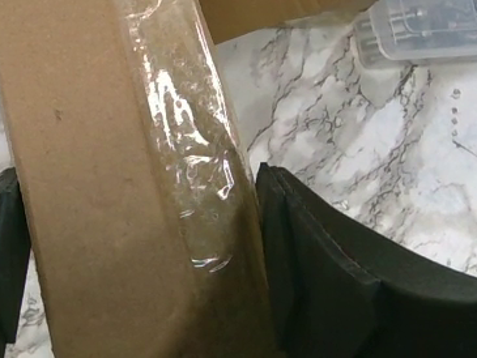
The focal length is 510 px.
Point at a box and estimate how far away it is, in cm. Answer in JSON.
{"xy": [135, 178], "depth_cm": 13.5}
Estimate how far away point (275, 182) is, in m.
0.13
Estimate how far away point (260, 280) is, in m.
0.14
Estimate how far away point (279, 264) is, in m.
0.12
